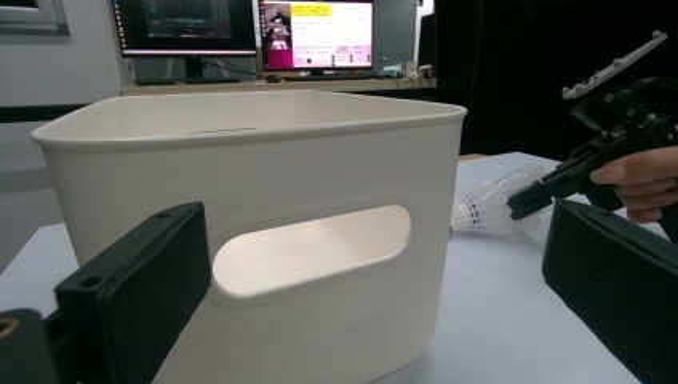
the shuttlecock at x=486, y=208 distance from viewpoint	14.2 in
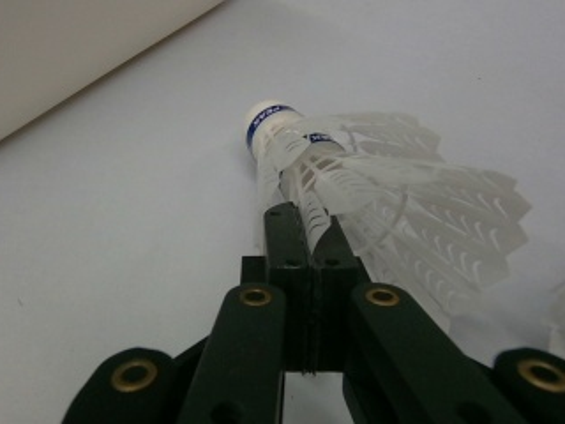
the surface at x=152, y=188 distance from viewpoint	6.6 in
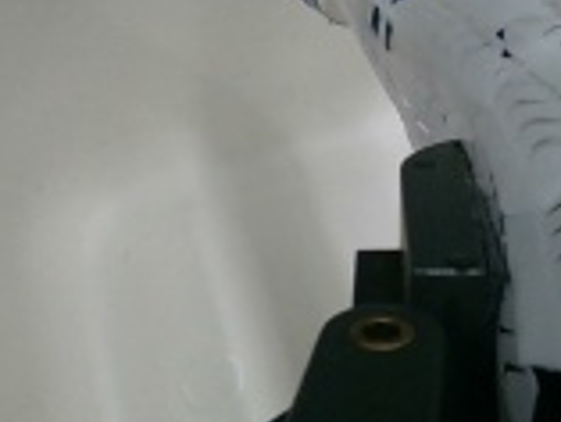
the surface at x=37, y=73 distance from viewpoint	8.8 in
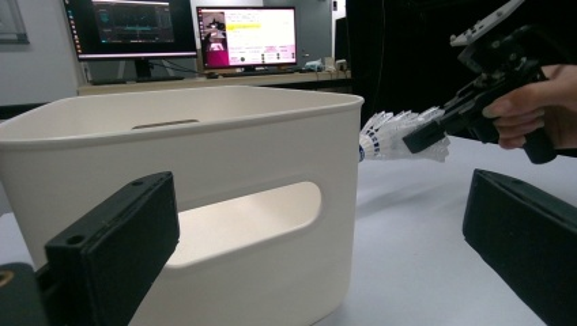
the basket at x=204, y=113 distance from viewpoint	14.4 in
